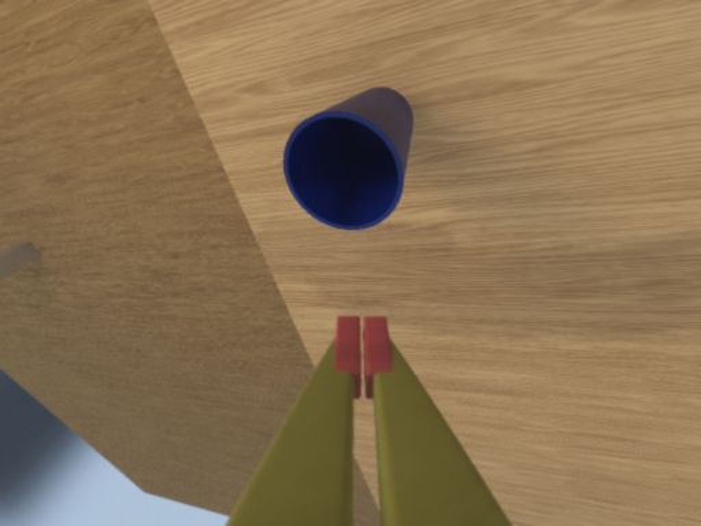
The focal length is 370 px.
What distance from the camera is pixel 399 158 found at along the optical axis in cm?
19.6

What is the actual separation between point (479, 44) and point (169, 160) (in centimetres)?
151.0

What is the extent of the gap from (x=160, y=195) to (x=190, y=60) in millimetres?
1489

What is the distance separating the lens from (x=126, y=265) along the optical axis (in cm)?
200.0

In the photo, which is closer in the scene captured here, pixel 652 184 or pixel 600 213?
pixel 652 184

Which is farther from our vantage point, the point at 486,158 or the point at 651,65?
the point at 486,158

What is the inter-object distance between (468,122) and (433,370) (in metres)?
0.291

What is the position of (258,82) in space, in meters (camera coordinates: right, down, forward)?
(-0.074, -0.144, 0.298)

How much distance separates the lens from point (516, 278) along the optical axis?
1.107ft

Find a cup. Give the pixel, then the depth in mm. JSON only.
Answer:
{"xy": [351, 159], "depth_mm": 281}

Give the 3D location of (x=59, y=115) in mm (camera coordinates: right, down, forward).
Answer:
(-1180, -597, 1512)

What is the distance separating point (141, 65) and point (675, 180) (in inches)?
59.58

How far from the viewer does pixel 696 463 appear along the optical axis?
413mm

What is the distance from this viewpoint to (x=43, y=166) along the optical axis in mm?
1723

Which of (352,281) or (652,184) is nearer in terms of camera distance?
(652,184)

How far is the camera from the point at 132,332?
2.434 m

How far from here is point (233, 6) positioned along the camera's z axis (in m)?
0.269

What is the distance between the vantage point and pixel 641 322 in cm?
32.8
